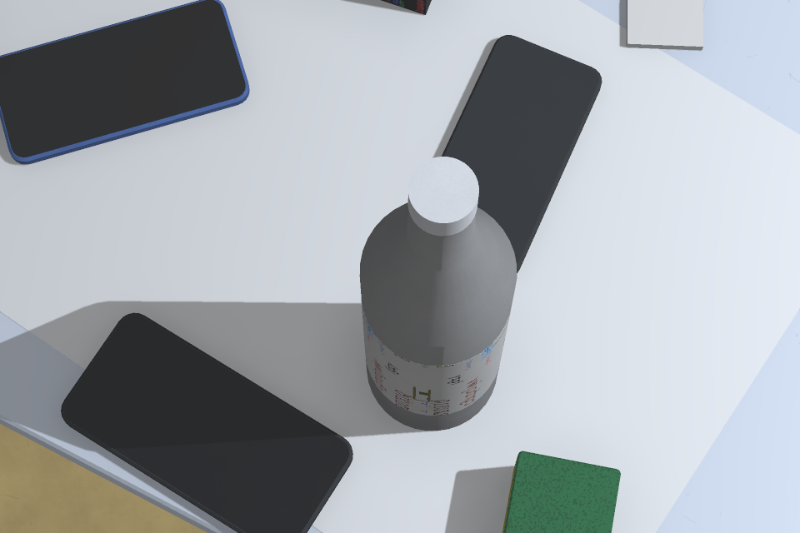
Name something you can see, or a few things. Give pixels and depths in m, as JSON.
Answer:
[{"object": "phone", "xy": [120, 81], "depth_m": 1.103}]

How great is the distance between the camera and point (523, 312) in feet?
3.504

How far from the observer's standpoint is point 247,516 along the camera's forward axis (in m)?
1.024

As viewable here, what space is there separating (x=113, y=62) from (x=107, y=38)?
0.66 inches

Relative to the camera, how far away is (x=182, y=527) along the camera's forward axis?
1976mm

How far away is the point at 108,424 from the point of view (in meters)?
1.040

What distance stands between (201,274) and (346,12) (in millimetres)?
189

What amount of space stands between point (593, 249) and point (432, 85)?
142 mm

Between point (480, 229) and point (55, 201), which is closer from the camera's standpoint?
point (480, 229)

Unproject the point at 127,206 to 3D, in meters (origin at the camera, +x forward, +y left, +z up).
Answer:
(1.088, 0.162, 0.036)

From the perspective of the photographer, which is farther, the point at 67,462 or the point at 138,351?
the point at 67,462

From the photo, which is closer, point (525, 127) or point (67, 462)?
point (525, 127)

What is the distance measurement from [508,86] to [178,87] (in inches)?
7.84

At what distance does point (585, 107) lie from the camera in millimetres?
1098

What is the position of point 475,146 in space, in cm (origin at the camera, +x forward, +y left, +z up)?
(109.0, -4.5, 7.1)

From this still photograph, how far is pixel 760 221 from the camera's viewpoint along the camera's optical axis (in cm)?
108.5

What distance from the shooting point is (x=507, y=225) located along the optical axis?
1076mm

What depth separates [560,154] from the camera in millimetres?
1089
